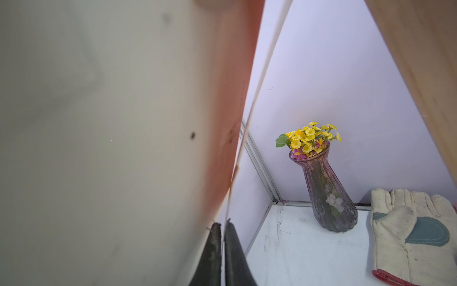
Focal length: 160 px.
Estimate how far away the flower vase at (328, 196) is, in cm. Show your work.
True span ≈ 21.1 cm
Edges: (311, 155), (343, 231)
Span in the image = √((343 - 311)² + (231 - 155)²) = 82 px
Distance = focal length × true span / span in the image = 160 × 21.1 / 82 = 41.2 cm
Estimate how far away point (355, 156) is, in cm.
44.7
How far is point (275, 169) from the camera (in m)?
0.619
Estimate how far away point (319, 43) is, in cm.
38.6
